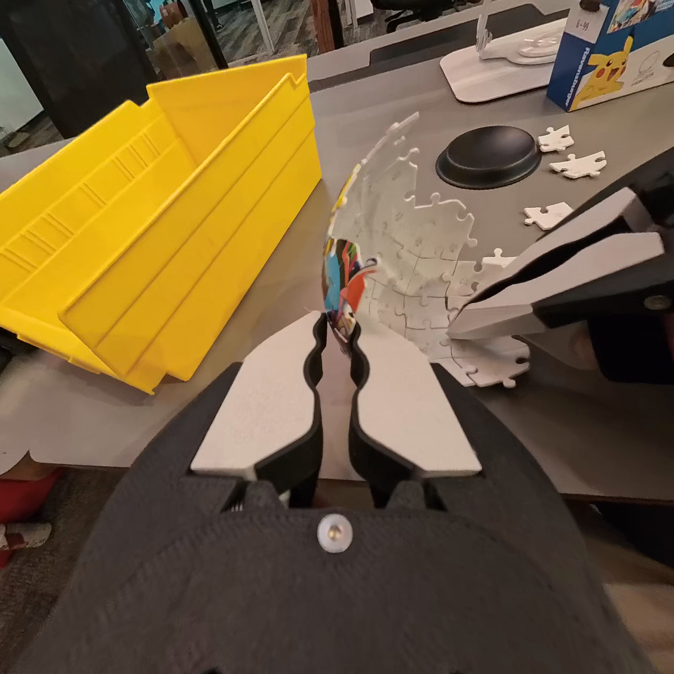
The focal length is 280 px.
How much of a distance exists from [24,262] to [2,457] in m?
0.17

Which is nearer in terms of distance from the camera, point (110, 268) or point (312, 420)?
point (312, 420)

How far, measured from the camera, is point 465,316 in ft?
0.53

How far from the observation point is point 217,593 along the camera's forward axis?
1.67 inches

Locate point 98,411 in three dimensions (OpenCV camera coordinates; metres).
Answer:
(-0.190, 0.060, 0.226)

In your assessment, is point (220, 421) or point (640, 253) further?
point (640, 253)

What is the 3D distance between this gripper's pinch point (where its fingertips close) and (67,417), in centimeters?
24.8

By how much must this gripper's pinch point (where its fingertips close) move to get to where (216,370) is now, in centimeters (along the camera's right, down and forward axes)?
(-9.4, 3.6, 7.6)

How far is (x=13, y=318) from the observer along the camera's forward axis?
23.1cm

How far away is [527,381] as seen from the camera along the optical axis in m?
0.16

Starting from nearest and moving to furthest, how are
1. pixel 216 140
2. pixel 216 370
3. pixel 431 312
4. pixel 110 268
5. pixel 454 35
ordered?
pixel 110 268 < pixel 431 312 < pixel 216 370 < pixel 216 140 < pixel 454 35

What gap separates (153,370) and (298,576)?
0.18 metres

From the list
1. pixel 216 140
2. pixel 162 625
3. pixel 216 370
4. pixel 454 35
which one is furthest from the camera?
pixel 454 35

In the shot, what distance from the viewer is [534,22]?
40.3 cm

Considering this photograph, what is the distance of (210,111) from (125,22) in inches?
31.88

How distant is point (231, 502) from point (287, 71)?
332 millimetres

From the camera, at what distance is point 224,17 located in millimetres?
4556

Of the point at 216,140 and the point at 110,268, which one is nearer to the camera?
the point at 110,268

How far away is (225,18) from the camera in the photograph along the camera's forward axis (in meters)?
4.49

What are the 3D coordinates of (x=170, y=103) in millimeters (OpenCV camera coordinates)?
(-188, -265, 320)

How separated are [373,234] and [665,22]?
324 millimetres

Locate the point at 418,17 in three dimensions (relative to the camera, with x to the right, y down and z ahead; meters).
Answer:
(0.392, -1.540, 1.364)

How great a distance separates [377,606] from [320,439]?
1.59 inches

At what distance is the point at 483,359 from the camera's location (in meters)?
0.17

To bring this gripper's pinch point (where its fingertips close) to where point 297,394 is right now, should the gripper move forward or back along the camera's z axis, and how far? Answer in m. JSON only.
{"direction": "back", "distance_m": 0.061}

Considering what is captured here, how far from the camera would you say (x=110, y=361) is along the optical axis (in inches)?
6.19

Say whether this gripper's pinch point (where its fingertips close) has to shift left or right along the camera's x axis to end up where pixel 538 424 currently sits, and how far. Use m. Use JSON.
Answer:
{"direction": "right", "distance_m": 0.106}
